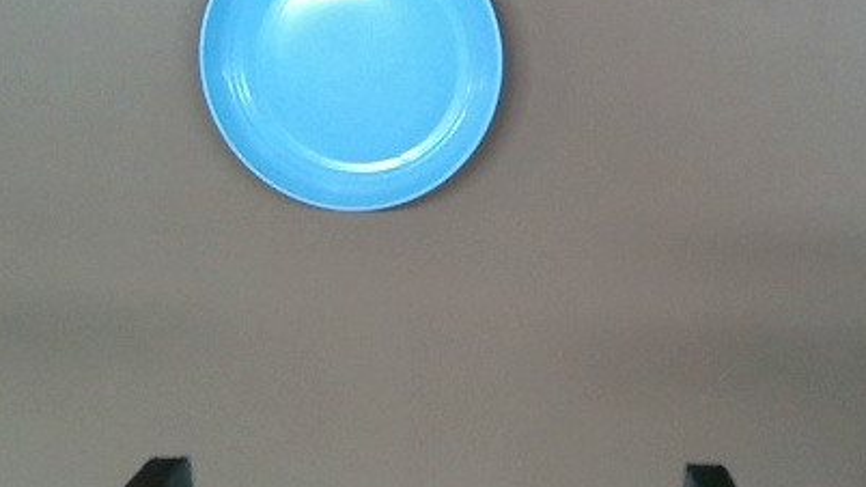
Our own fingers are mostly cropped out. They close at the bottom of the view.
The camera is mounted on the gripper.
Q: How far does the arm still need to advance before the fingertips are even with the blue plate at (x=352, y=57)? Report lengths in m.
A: 0.412 meters
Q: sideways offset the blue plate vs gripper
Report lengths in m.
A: left: 0.085 meters
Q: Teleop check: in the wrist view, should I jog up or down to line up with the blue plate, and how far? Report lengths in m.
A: up: 0.096 meters
